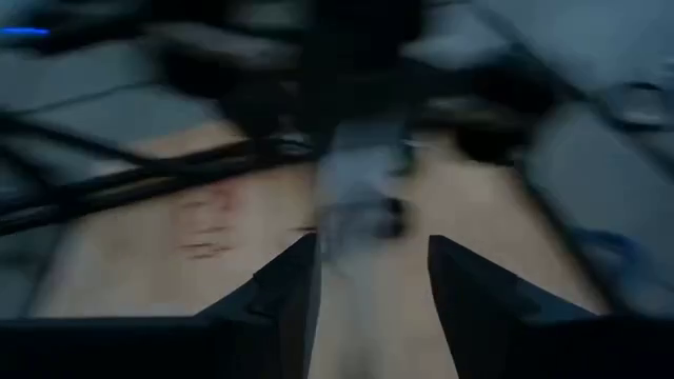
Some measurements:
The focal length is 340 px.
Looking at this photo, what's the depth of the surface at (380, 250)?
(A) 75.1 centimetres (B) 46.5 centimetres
B
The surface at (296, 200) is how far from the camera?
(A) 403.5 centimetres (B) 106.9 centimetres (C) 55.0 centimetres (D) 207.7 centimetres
C
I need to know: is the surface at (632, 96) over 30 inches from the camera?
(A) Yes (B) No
A
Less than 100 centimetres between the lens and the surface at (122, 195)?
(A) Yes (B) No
A
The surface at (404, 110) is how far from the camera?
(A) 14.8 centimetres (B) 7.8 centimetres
A
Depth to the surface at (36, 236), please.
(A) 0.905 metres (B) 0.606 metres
B
